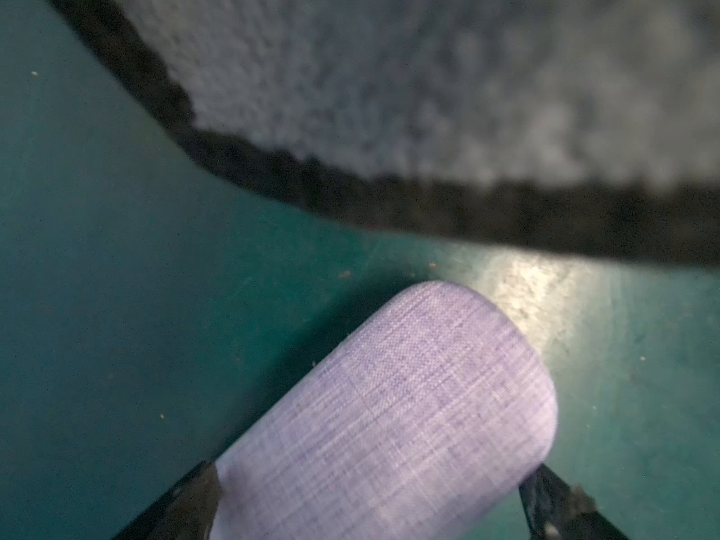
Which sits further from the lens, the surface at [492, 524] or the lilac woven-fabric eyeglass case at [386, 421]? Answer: the surface at [492, 524]
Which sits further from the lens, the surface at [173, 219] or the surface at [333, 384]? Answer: the surface at [173, 219]
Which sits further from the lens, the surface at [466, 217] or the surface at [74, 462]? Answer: the surface at [74, 462]
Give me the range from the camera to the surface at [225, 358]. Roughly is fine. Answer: 12 centimetres
